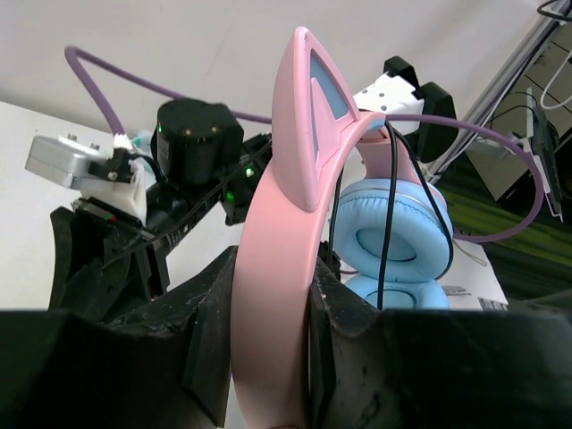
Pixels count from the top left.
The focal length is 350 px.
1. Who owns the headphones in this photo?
The photo doesn't show who owns the headphones, so I can't tell.
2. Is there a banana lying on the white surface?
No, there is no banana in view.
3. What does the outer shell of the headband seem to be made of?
Smooth, glossy plastic
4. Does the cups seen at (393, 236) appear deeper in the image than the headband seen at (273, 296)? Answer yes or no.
Yes.
